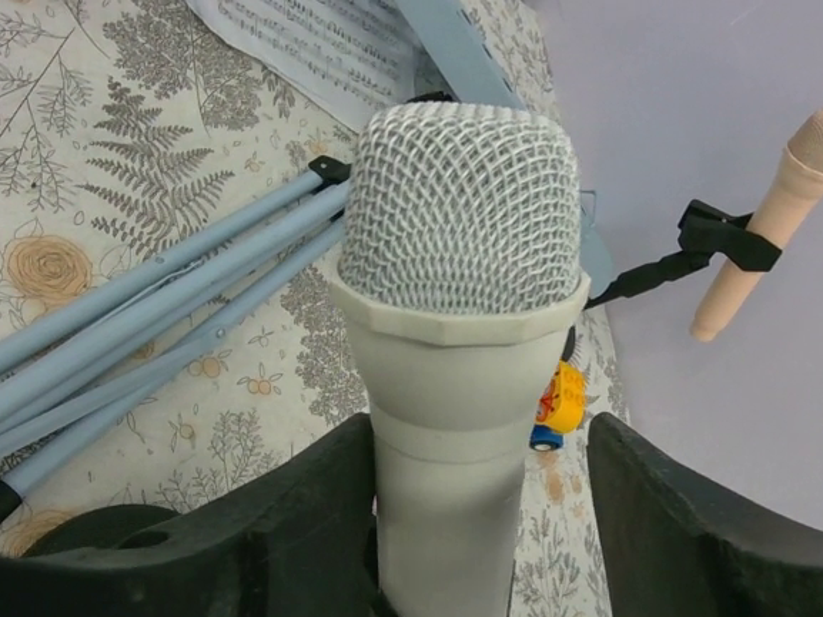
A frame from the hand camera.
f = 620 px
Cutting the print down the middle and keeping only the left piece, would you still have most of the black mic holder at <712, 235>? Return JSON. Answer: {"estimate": "no"}
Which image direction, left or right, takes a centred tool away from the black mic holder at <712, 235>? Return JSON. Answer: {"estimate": "left"}
